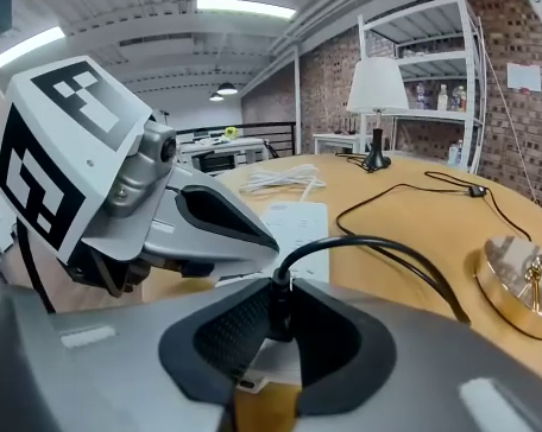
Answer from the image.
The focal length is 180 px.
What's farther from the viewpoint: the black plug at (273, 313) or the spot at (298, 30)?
the spot at (298, 30)
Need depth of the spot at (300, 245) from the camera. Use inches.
6.9 inches
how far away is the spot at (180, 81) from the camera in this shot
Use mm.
3943 millimetres
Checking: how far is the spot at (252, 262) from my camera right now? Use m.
0.132 metres
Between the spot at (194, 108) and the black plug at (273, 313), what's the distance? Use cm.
575.5 centimetres
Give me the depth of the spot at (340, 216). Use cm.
26.9 centimetres
